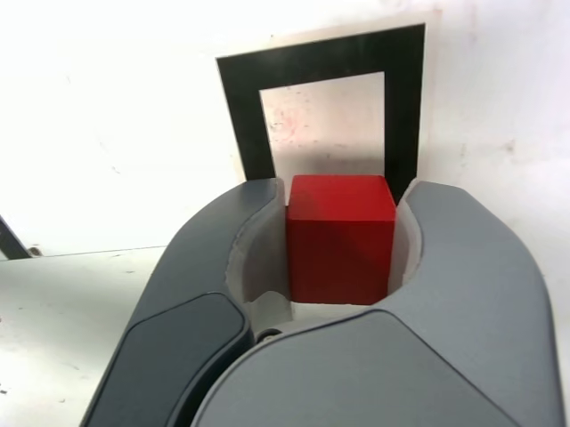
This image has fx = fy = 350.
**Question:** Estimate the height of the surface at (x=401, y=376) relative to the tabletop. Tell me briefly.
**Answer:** It's 148 mm up.

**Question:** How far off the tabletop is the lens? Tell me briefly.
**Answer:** It's 178 mm up.

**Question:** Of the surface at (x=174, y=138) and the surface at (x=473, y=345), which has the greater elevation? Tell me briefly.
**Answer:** It's the surface at (x=473, y=345).

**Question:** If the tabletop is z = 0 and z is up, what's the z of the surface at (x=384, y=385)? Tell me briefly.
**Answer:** It's 150 mm up.

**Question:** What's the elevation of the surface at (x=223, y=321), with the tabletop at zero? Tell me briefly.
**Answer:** Its height is 134 mm.

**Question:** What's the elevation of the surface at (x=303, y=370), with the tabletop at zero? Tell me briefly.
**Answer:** It's 147 mm up.

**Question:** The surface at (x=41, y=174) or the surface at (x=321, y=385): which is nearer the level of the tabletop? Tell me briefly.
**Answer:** The surface at (x=41, y=174) is lower.

